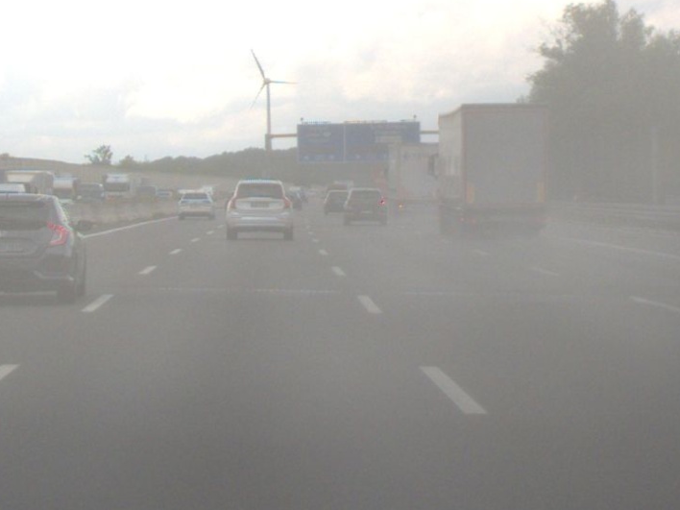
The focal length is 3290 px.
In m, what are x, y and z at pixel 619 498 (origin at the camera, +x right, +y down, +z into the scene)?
(1.38, 1.20, 16.33)

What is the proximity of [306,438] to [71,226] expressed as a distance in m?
20.1

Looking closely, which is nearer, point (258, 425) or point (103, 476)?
point (103, 476)

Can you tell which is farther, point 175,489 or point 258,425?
point 258,425

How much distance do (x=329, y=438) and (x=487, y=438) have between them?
3.18 ft

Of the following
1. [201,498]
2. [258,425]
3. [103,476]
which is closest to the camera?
[201,498]

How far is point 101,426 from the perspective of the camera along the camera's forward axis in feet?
69.0

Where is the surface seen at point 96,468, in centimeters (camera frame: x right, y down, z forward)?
(-133, 116, 1796)

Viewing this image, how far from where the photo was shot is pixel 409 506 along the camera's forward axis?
53.5ft

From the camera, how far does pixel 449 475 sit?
17.8 metres

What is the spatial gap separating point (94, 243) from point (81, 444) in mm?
20374

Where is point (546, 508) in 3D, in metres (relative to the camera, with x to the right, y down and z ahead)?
(0.99, 1.21, 15.83)

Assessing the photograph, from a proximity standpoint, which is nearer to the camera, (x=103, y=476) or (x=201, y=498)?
(x=201, y=498)

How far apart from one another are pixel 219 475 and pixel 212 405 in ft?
18.3

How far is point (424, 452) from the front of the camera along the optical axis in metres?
19.3

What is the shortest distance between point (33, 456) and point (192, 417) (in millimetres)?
3153

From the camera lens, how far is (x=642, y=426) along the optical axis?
2124cm

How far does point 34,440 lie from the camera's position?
19.9 meters

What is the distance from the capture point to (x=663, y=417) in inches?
880

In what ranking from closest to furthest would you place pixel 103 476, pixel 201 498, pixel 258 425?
pixel 201 498 < pixel 103 476 < pixel 258 425

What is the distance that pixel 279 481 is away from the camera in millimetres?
17403

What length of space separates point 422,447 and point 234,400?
4447 millimetres

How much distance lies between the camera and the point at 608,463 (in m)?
18.4
